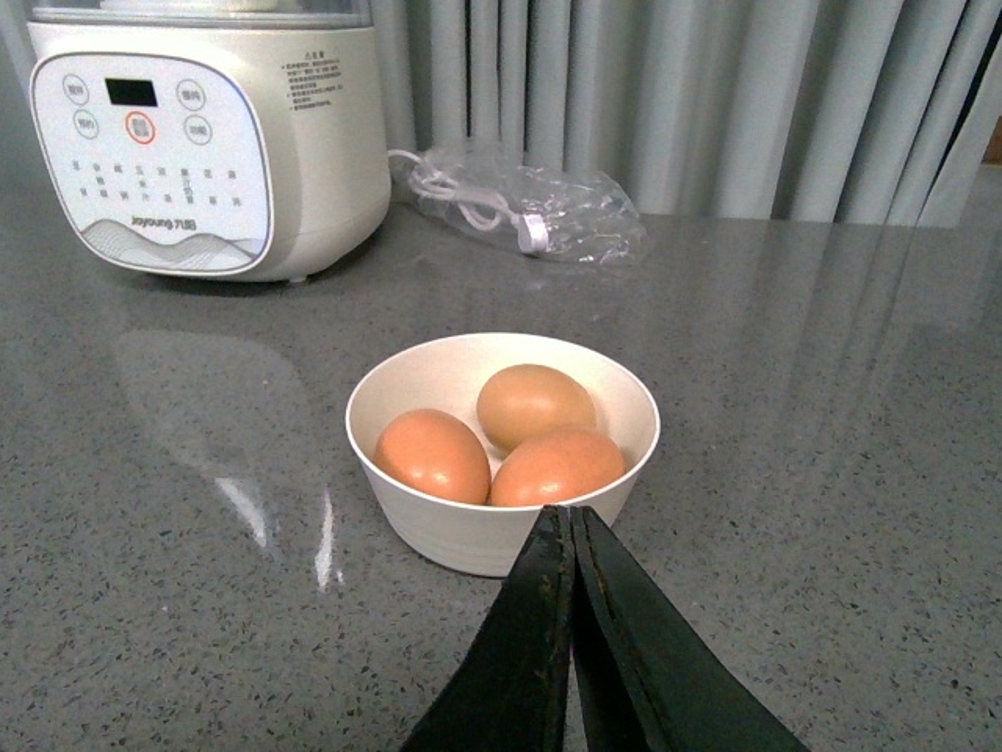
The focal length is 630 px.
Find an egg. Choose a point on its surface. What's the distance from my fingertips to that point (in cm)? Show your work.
Where the fingertips would meet: pixel (551, 523), depth ≈ 10.0 cm
Egg: pixel (429, 450), depth ≈ 22.3 cm
Forward = object depth - fingertip depth = 22.3 - 10.0 = 12.3 cm
Right of the fingertips ≈ -3.4 cm
Down from the fingertips ≈ 0.1 cm
Straight-line distance = √(forward² + right² + down²) = √(12.3² + (-3.4)² + 0.1²) = 12.8 cm
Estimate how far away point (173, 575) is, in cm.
22.3
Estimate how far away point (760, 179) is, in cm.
61.2
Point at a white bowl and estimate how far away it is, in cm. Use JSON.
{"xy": [440, 375], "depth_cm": 28.0}
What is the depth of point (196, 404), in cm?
31.9
